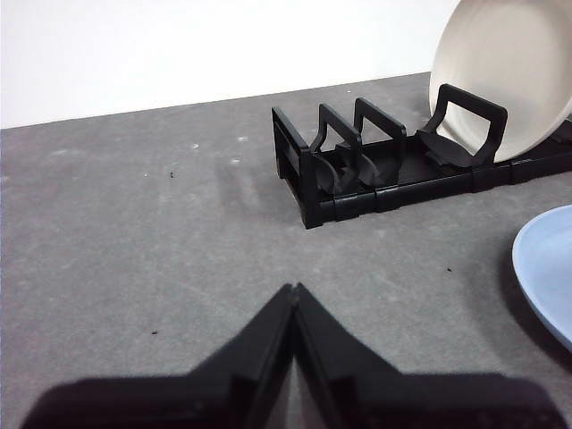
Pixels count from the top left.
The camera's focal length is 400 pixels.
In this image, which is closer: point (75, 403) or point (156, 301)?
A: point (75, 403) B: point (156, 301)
A

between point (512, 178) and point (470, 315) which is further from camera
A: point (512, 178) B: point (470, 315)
A

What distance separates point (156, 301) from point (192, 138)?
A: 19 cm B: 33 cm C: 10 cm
B

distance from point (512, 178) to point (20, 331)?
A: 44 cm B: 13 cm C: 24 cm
A

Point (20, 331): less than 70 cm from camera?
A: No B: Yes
B

